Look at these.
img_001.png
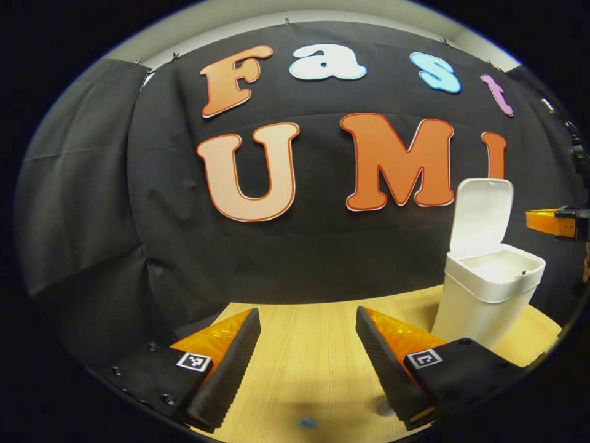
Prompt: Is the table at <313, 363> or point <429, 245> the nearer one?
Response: the table at <313, 363>

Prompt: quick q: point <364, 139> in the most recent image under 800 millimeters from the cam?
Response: yes

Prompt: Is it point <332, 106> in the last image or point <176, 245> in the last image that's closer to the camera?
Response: point <332, 106> in the last image

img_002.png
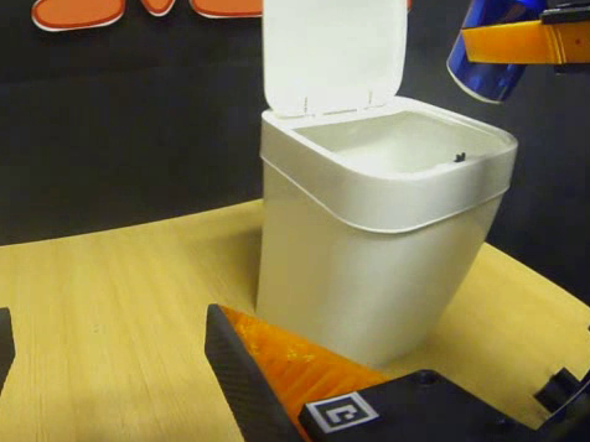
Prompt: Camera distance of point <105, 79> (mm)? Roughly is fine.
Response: 440 millimeters

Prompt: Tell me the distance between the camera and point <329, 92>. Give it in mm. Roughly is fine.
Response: 437 millimeters

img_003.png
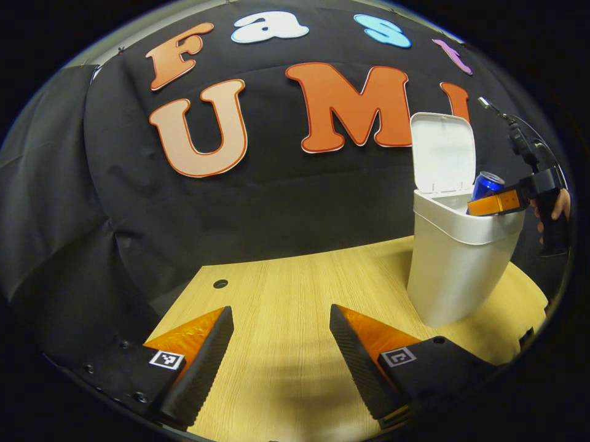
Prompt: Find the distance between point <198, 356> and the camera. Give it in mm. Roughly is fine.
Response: 69 millimeters

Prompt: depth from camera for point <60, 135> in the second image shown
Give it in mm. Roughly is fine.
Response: 452 millimeters

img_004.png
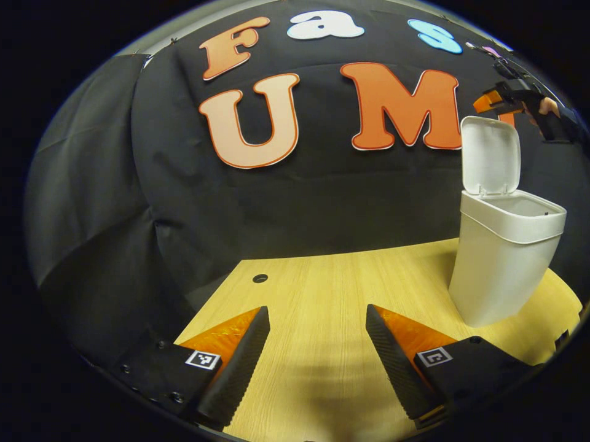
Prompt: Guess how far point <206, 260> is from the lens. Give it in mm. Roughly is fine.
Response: 707 millimeters

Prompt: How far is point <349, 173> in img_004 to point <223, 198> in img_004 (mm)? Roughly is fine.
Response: 405 millimeters

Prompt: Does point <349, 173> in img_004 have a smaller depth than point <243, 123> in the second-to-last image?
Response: no

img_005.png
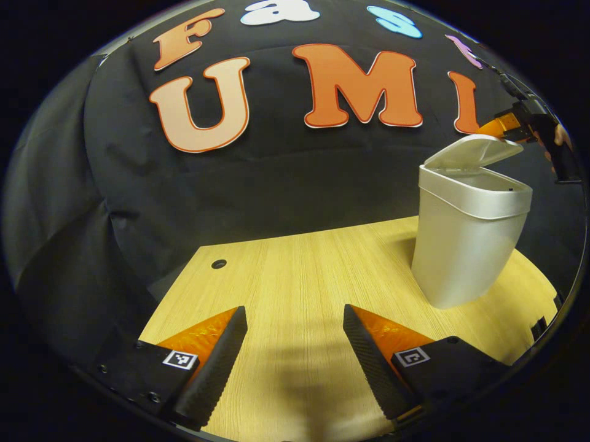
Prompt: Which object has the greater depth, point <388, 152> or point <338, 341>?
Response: point <388, 152>

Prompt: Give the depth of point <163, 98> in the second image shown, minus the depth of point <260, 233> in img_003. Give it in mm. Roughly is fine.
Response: -79 millimeters

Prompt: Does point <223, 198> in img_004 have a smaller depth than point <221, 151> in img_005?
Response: no

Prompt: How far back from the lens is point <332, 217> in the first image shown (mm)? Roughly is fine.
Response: 554 millimeters

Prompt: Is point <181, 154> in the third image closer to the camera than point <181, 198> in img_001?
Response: yes

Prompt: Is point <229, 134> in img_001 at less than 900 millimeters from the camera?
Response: yes

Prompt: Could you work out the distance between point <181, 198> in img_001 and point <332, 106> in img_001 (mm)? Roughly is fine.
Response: 608 millimeters

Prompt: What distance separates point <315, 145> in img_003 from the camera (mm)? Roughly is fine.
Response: 491 millimeters

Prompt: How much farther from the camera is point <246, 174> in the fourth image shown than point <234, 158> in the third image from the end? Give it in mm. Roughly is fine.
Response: 78 millimeters

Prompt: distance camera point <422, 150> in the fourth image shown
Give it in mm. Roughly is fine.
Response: 450 millimeters

